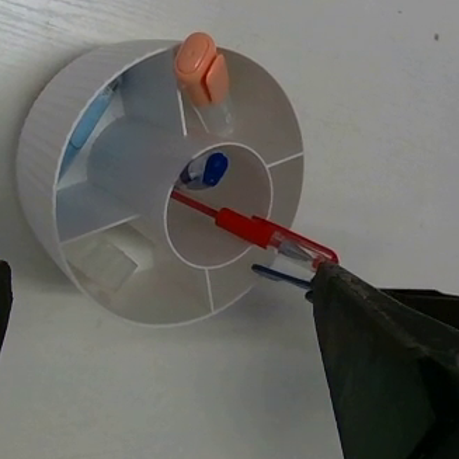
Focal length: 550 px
Query: What is the projected distance from the fingertips to the red pen seen at (260,232) along the approach direction, in centimetres?
Result: ~8.1 centimetres
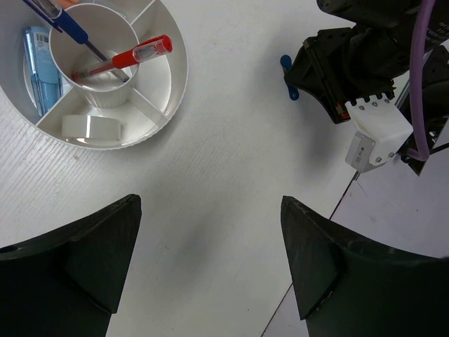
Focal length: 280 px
Query: What is the projected distance from the fingertips to the blue pen seen at (75,31) along the approach direction, in centimetres?
Result: ~11.3 centimetres
